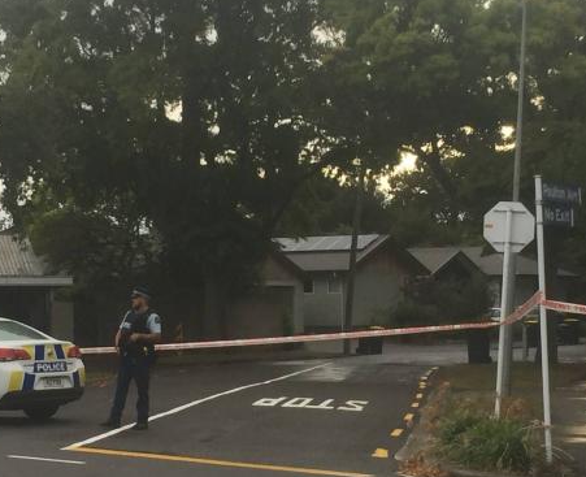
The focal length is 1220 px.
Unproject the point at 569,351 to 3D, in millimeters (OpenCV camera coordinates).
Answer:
(10632, 4343, 46944)

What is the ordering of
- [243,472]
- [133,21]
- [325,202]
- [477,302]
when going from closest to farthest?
1. [243,472]
2. [133,21]
3. [325,202]
4. [477,302]

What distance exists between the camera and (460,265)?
230 feet

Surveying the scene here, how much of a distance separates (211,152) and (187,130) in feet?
4.10

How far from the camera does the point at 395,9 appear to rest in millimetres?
31447

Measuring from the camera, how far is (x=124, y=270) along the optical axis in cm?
4030

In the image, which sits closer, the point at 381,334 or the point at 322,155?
the point at 381,334

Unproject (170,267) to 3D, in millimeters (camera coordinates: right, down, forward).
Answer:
(-3949, 925, 39502)

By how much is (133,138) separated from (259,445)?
2219 centimetres

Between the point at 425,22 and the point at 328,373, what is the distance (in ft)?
30.4

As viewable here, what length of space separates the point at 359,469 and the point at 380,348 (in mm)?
31914

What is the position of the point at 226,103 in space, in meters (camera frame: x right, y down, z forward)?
(-1.90, -3.87, 35.11)

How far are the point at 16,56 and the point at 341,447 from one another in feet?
67.5

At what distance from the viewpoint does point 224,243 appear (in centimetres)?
3706

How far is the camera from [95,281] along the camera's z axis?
131 feet

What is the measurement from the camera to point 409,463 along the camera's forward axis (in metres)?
12.6

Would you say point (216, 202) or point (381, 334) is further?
point (216, 202)

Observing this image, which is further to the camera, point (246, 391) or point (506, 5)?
point (506, 5)

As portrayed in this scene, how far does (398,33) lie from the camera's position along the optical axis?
31467 millimetres

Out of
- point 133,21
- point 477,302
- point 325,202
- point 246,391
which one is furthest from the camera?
point 477,302

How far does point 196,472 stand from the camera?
38.3ft

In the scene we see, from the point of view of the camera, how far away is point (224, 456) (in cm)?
1304

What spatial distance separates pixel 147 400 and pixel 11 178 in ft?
50.3
